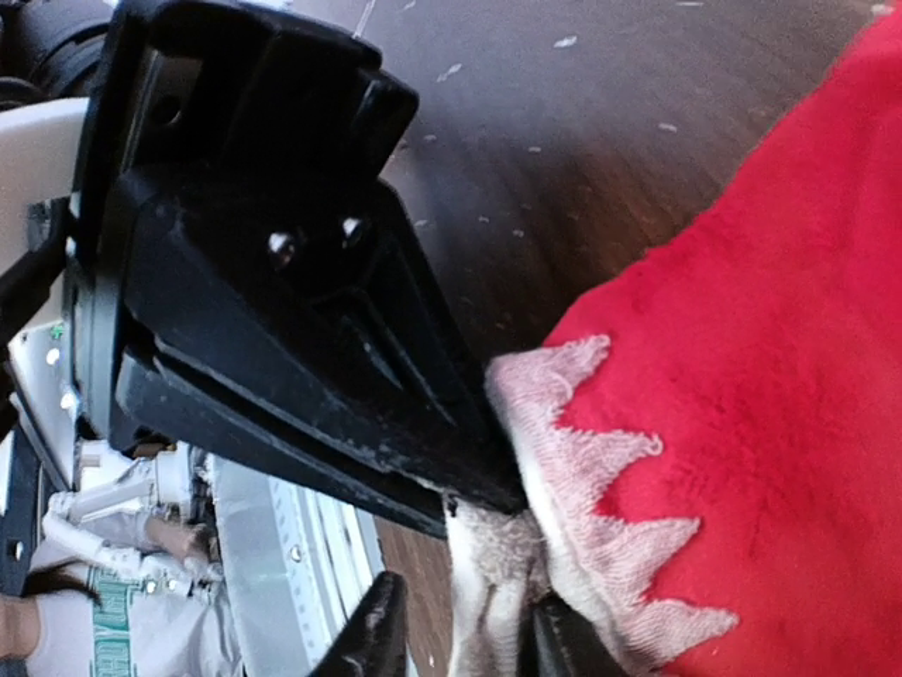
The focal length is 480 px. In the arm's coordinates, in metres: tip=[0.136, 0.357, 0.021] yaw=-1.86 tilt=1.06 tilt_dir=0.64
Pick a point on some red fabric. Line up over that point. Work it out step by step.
Red fabric: at (753, 330)
Going straight down, the gripper lands at: (514, 578)
Error right in the picture ≈ 0.057 m
Error up in the picture ≈ 0.050 m
Picture right, in the arm's axes = (cos(yaw), sin(yaw)) = (cos(-1.86), sin(-1.86)) = (-0.285, -0.958)
Picture up, in the arm's axes = (-sin(yaw), cos(yaw)) = (0.958, -0.285)
Move = error right × picture right + error up × picture up = 0.057 × (-0.285, -0.958) + 0.050 × (0.958, -0.285) = (0.032, -0.069) m
Goal = tip + move = (0.136, 0.357) + (0.032, -0.069) = (0.168, 0.288) m
Distance to move = √(0.032² + (-0.069)²) = 0.076 m
Lined up already (within 0.02 m)? 0.076 ≥ 0.02, so no
